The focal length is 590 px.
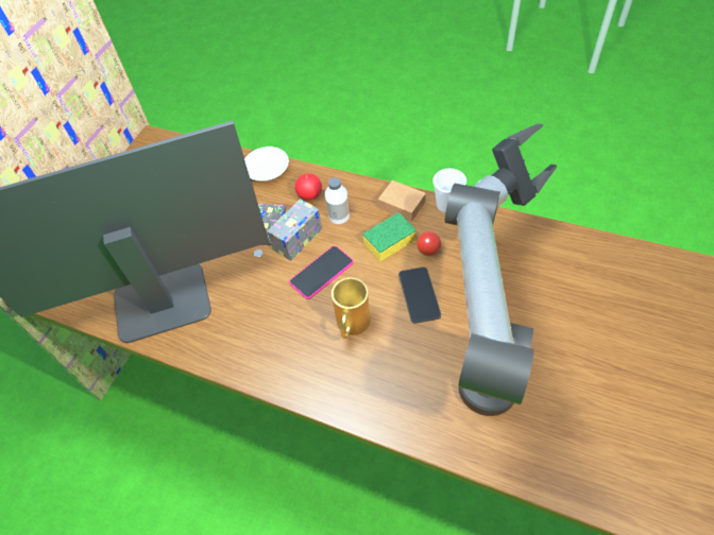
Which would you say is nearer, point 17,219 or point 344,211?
point 17,219

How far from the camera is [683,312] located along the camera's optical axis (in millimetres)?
1294

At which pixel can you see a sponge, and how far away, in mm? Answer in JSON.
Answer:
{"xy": [389, 236], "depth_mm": 1410}

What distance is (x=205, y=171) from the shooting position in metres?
1.116

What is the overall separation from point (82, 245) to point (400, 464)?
1.089 metres

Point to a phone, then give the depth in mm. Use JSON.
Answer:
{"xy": [419, 295], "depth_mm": 1347}

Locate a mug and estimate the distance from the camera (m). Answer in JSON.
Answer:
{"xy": [351, 297], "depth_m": 1.318}

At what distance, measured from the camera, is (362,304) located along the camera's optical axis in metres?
1.223

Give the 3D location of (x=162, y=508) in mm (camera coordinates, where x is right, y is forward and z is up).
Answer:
(-571, 1707, -708)

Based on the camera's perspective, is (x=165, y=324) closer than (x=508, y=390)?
No

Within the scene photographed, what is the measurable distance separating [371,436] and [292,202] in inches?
25.79

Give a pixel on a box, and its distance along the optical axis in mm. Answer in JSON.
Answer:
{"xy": [402, 200], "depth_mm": 1477}

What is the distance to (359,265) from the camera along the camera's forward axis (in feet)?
4.640

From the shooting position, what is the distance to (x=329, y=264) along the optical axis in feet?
4.630

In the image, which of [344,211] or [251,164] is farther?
[251,164]

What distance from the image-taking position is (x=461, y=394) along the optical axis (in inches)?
46.95

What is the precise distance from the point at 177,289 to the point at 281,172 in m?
0.428

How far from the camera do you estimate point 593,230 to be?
1.431 metres

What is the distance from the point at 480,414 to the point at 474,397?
4.0 cm

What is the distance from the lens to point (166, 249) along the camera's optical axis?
4.094 ft

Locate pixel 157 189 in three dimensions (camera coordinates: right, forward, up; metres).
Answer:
(-0.380, 1.111, 0.149)
